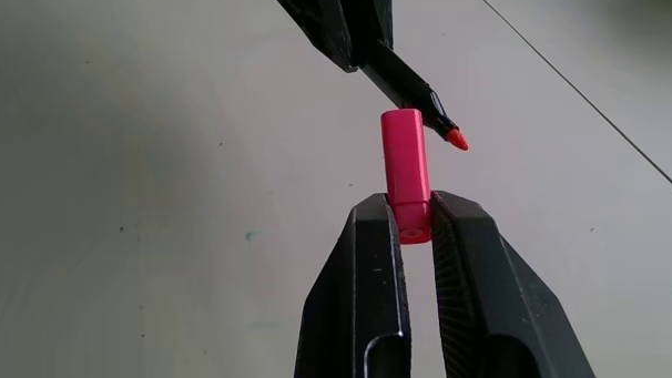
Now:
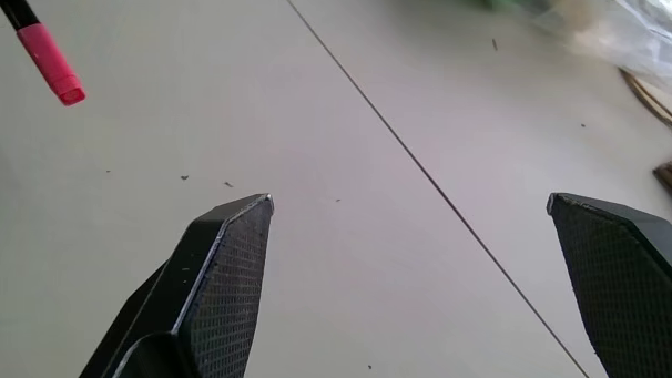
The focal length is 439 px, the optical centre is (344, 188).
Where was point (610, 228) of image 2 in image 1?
on the gripper
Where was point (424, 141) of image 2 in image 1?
[666, 156]
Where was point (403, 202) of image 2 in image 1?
[653, 224]
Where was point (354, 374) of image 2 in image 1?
out of view
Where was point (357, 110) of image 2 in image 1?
[578, 124]
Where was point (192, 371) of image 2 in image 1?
on the gripper
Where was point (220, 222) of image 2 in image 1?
on the gripper
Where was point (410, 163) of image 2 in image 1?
[653, 181]
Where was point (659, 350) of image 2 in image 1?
on the gripper
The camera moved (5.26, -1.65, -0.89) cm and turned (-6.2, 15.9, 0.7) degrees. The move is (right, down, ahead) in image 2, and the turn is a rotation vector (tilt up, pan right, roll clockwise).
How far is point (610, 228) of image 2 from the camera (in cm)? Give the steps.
In image 1: it moves with the camera, so can't triangulate
Estimated depth ~ 7.8 cm
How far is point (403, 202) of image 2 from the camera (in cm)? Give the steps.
In image 1: (653, 224)
Lens distortion: small
Without the rotation = (653, 224) rotated by (6.2, -15.9, -0.7) degrees = (497, 172)
Parallax in x = 497 - 403 = 94 px
Pixels from centre = 497 - 344 = 153 px
Depth = (focal length * move right - pixels from centre * move ahead) / parallax = (439 * 5.26 - 153 * (-0.89)) / 94 = (2309.14 - (-136.17)) / 94 = 2445.31 / 94 = 26.0 cm
